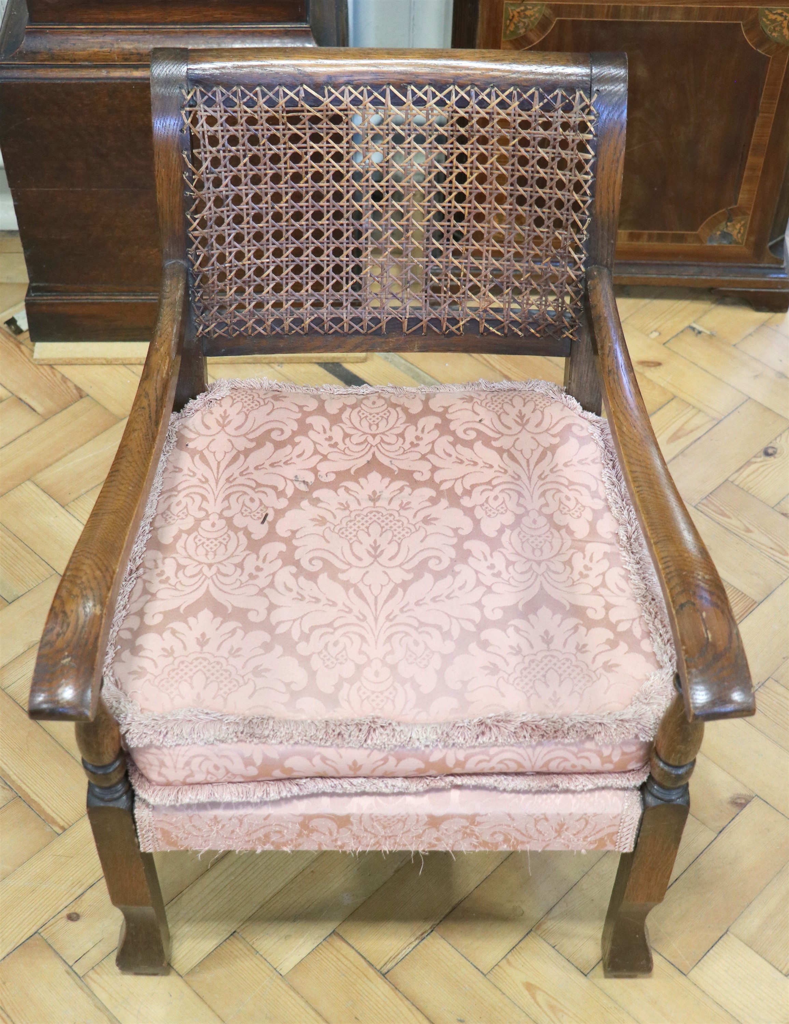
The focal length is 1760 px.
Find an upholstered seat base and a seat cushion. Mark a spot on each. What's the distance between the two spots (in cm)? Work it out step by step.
Upholstered seat base: pixel (397, 824), depth ≈ 163.8 cm
Seat cushion: pixel (387, 590), depth ≈ 168.8 cm
Offset in the image plane ≈ 21.6 cm
Depth offset = 168.8 - 163.8 = 5.0 cm
Straight-line distance = √(offset in the image plane² + depth offset²) = √(21.6² + 5.0²) = 22.2 cm
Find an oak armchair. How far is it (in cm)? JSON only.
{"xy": [388, 494], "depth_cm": 177.0}
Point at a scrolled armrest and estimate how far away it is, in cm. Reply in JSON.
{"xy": [111, 532], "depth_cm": 157.7}
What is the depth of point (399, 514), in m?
1.752
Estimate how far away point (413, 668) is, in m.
1.630
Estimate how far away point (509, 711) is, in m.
1.595
